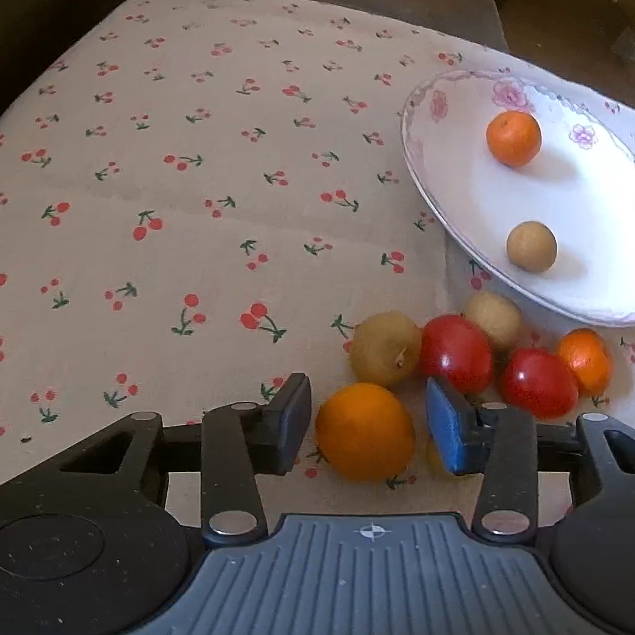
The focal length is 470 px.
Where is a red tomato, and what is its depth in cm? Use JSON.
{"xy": [453, 345], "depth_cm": 17.3}
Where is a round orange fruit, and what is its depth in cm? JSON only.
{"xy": [365, 432], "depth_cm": 14.7}
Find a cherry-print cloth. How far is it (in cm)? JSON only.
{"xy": [179, 226], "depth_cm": 19.1}
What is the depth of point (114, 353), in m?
0.156
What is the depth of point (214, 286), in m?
0.183
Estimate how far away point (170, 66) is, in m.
0.242
